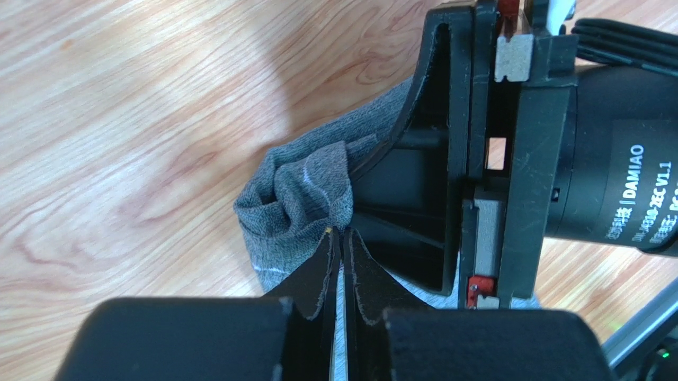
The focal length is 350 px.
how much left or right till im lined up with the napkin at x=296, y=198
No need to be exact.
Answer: It comes to 2 cm to the left.
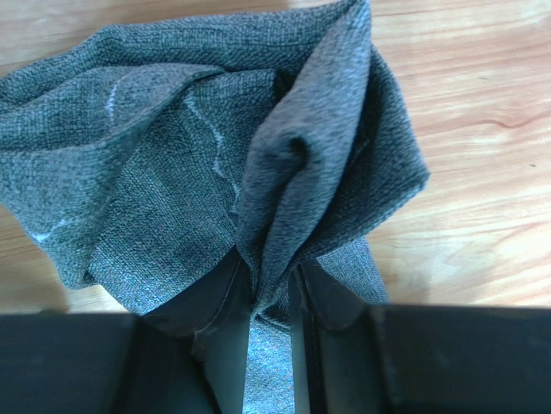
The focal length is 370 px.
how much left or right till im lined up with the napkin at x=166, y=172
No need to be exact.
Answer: It comes to 3 cm to the left.
